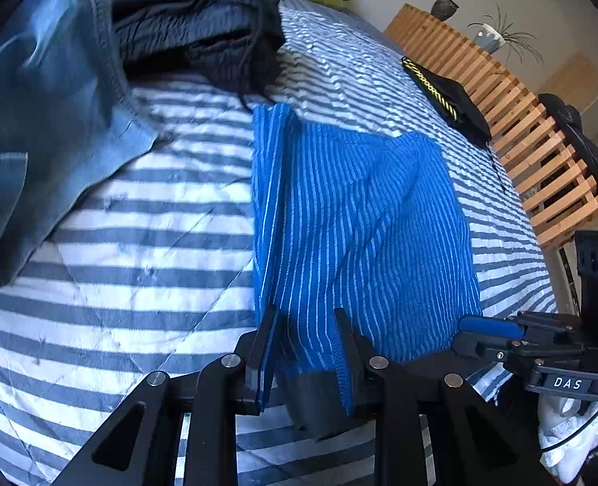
Q: What distance is pixel x=240, y=404 from the camera at?
A: 0.06 metres
Q: If I drew a straight line from the striped bedspread at pixel x=142, y=222 to the grey waistband at pixel x=308, y=397, how long would it be?
A: 0.12 metres
Q: what's the gap in depth from the grey waistband at pixel x=308, y=397 to pixel x=192, y=127
A: 0.04 metres
Q: Measure how far pixel x=122, y=131 and pixel x=184, y=116 are from each other.
A: 0.05 metres
